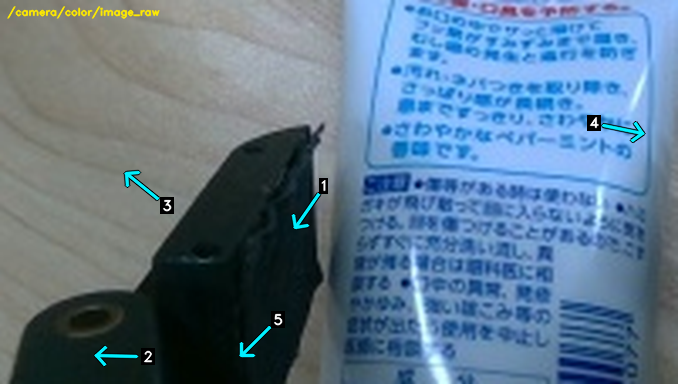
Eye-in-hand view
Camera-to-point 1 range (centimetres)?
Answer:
The camera is 8.9 cm from point 1.
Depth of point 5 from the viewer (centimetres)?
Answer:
About 7.3 cm from the camera.
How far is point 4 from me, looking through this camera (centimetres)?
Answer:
It's 9.2 cm away.
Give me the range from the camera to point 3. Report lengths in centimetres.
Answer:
Looks like 13.4 cm.
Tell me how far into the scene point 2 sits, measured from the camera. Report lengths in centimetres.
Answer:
6.6 cm, roughly.
